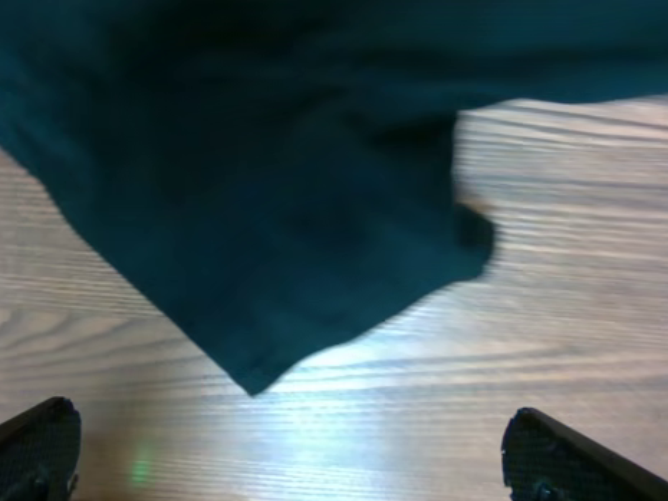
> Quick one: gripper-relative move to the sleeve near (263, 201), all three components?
left: 13mm, then up: 6mm, then forward: 120mm
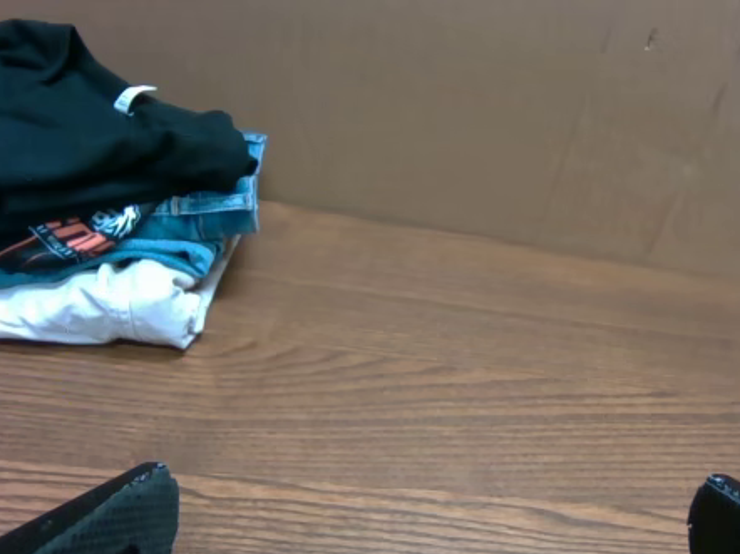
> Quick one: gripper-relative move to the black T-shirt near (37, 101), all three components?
left: 282mm, then up: 33mm, then forward: 331mm
